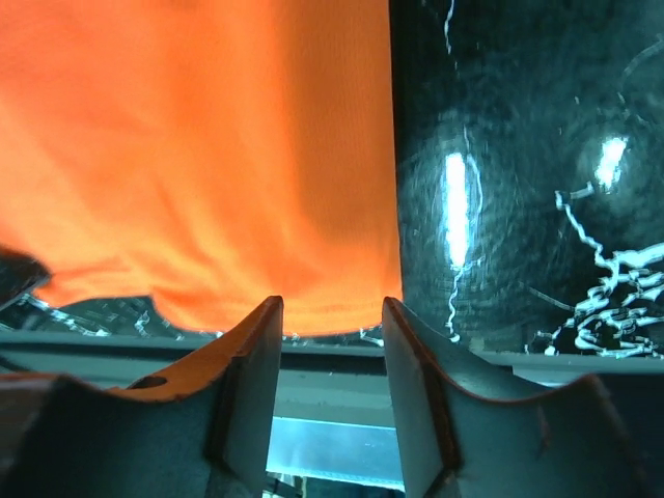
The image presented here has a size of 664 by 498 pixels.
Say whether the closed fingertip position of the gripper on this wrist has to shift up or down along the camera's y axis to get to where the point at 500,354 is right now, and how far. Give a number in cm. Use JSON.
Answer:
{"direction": "down", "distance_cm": 3.6}

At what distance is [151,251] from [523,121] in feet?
0.479

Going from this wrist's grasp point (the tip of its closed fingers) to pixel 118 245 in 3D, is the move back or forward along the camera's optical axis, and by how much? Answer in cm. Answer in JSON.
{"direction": "forward", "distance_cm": 2.2}

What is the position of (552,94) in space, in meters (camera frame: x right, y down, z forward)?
(0.054, -0.039, 0.100)

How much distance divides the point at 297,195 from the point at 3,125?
0.099 metres

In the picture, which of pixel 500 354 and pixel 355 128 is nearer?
pixel 355 128

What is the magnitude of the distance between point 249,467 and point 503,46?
0.356ft

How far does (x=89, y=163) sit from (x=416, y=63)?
0.116m

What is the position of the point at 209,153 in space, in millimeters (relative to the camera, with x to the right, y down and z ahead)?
(-41, -32, 131)

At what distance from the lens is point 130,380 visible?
372 mm

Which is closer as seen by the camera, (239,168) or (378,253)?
(239,168)

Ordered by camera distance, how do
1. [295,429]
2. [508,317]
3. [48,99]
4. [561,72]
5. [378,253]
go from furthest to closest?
[295,429], [508,317], [378,253], [48,99], [561,72]

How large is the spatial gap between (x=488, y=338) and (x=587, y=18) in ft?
0.516

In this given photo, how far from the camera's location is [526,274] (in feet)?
0.526

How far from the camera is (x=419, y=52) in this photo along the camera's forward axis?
0.097m

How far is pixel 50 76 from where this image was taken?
11.6 cm

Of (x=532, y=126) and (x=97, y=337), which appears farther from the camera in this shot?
(x=97, y=337)

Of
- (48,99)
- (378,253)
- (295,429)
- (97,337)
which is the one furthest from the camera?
(295,429)

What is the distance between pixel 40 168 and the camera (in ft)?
0.481

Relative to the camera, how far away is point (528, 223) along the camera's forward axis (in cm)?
13.8

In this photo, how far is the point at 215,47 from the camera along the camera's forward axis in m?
0.102

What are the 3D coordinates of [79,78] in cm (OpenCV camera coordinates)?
(-7.4, -5.0, 11.5)

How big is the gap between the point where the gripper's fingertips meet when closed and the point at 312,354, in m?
0.139

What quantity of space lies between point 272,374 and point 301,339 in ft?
0.446

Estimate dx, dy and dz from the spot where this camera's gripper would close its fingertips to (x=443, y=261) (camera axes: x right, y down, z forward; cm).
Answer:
(4.5, -1.6, 1.3)

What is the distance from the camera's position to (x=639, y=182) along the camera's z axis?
0.117 m

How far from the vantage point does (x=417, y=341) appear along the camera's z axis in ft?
0.326
